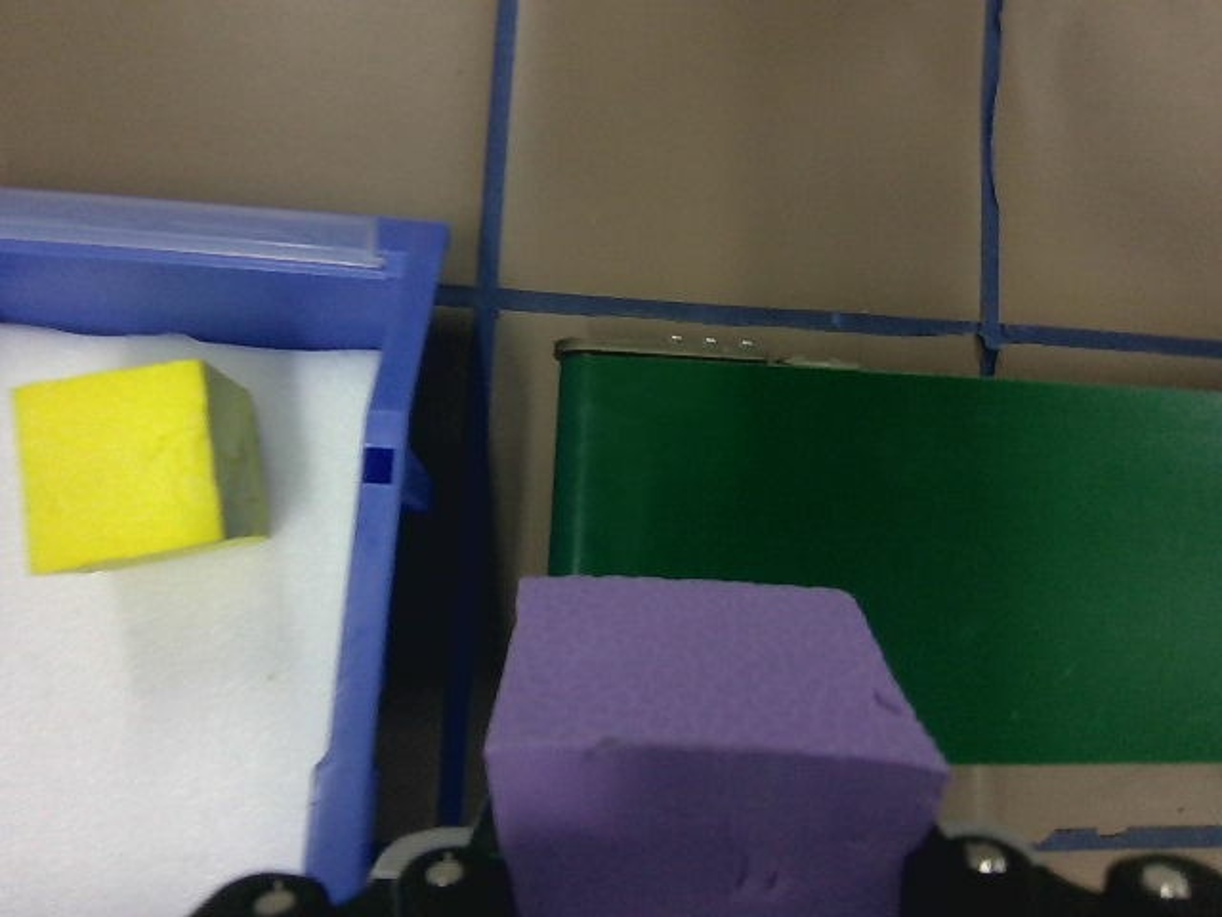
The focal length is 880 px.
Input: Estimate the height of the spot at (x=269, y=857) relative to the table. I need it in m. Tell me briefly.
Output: Relative to the table, the height of the spot at (x=269, y=857) is 0.035 metres.
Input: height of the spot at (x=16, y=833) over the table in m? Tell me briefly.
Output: Relative to the table, the height of the spot at (x=16, y=833) is 0.036 metres.
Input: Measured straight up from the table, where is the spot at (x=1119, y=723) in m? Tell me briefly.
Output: Measured up from the table, the spot at (x=1119, y=723) is at 0.071 metres.
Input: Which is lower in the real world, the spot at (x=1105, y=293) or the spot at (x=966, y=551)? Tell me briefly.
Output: The one that's lower is the spot at (x=1105, y=293).
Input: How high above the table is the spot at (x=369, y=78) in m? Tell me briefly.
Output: Relative to the table, the height of the spot at (x=369, y=78) is 0.000 metres.
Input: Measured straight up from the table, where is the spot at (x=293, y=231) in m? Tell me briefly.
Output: Relative to the table, the height of the spot at (x=293, y=231) is 0.057 metres.
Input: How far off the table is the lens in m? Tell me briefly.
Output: The lens's height over the table is 0.394 metres.
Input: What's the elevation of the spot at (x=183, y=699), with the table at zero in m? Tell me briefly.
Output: Measured up from the table, the spot at (x=183, y=699) is at 0.034 metres.
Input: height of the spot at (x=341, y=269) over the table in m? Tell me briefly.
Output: The spot at (x=341, y=269) is 0.065 metres above the table.
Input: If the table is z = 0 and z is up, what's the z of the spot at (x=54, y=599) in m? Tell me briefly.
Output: Measured up from the table, the spot at (x=54, y=599) is at 0.034 metres.
